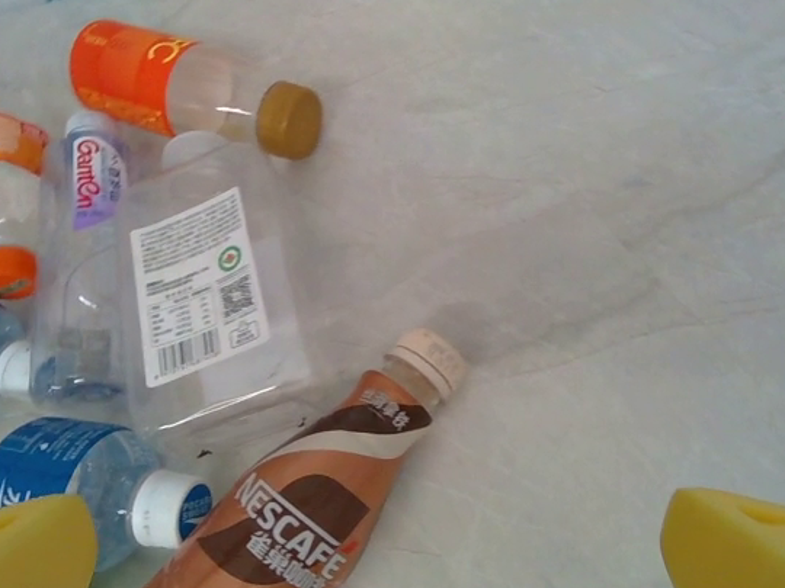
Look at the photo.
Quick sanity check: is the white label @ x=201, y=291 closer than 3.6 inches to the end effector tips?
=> no
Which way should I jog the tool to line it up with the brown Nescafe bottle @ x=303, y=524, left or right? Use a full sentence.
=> Measured against the claw, the brown Nescafe bottle @ x=303, y=524 lies left.
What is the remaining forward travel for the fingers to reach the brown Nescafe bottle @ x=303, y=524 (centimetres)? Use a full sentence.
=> The approach-axis offset between the TCP and the brown Nescafe bottle @ x=303, y=524 is 7.9 centimetres.
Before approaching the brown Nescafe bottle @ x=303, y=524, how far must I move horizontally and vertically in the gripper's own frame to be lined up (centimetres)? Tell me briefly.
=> Go 2.4 centimetres to the left and 8.6 centimetres down.
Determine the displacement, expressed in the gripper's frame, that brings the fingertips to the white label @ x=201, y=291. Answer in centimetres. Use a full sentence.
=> Move the gripper 7.7 centimetres to the left, 3.5 centimetres down and 16.7 centimetres forward.
